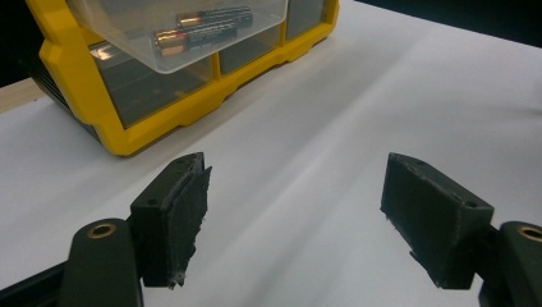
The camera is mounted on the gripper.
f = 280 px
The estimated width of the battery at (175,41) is 1.1 centimetres.
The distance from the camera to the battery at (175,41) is 14.9 centimetres.
